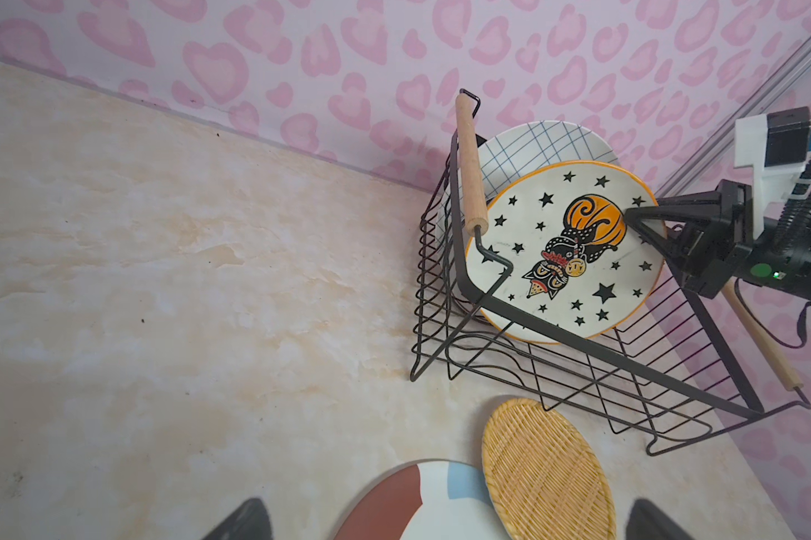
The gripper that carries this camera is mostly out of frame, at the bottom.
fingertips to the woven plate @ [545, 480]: 36.8 cm.
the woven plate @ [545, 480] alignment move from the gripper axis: Right by 11.8 cm; down by 26.2 cm.
